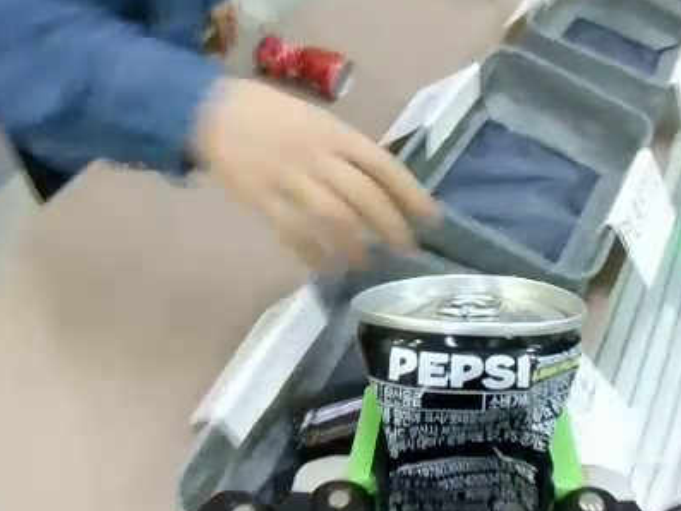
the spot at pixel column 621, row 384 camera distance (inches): 27.9
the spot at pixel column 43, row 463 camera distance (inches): 20.0
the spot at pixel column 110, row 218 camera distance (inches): 26.6
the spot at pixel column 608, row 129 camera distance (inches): 27.8
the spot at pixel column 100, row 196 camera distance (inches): 27.3
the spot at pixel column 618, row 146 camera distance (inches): 27.9
